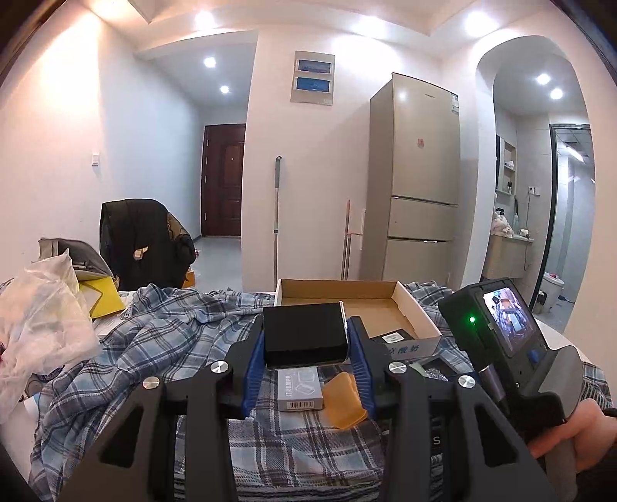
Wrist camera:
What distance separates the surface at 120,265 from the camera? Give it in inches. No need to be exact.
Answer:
44
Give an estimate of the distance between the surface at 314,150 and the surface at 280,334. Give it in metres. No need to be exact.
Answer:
1.75
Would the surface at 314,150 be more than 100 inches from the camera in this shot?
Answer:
nope
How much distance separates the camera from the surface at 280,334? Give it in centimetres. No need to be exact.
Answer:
11
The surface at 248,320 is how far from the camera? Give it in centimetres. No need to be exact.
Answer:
38
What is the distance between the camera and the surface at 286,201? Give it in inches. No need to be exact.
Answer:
68
